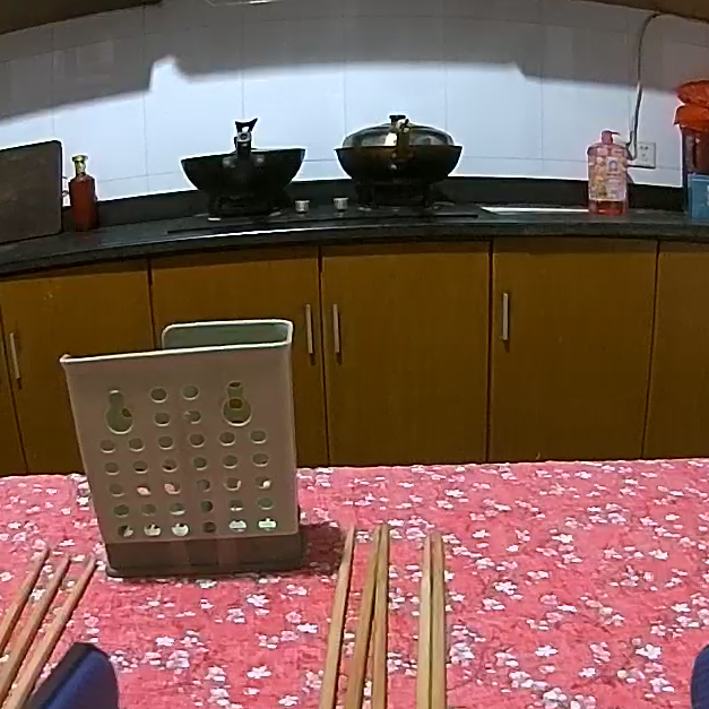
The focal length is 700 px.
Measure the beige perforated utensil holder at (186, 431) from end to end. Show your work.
Actual size ≈ 15.6 cm
Opposite edges: (176, 324), (188, 574)
Size in the image = sqrt((188 - 176)^2 + (574 - 324)^2) = 250 px
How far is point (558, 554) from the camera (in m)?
0.439
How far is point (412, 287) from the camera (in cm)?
150.1
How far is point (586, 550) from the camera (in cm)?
44.2
